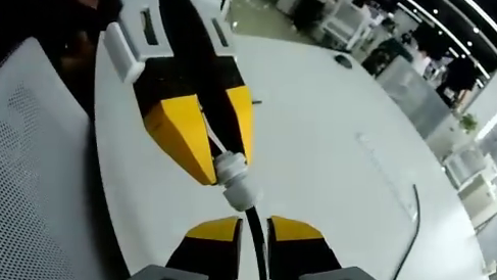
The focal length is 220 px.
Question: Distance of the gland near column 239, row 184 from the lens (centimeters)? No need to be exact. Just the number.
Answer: 11

